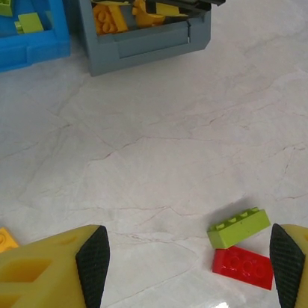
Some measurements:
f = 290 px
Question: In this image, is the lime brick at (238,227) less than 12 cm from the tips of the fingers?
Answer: no

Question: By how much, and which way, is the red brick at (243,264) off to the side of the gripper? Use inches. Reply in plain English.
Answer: To be in line with the red brick at (243,264), the fingertips should slide 2.4 in right.

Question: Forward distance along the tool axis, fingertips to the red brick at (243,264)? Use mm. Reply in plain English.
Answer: Along the gripper's pointing direction, the red brick at (243,264) lies ahead of the fingertips by 149 mm.

